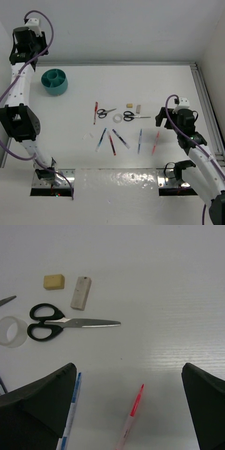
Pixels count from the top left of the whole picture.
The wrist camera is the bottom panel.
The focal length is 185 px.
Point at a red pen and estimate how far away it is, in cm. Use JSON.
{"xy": [131, 413], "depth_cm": 25.2}
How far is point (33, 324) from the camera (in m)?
0.30
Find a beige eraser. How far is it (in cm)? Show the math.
Pixel: (54, 281)
Edge pixels: (43, 283), (64, 281)
Span in the image = sqrt((64 - 43)^2 + (283 - 281)^2) = 21 px
Physical span: about 3.6 cm
Distance from the camera = focal length * physical span / span in the image = 185 * 3.6 / 21 = 31.7 cm
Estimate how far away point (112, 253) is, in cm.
30.7
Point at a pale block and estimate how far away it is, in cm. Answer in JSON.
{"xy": [80, 293], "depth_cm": 29.3}
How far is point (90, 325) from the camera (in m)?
0.29
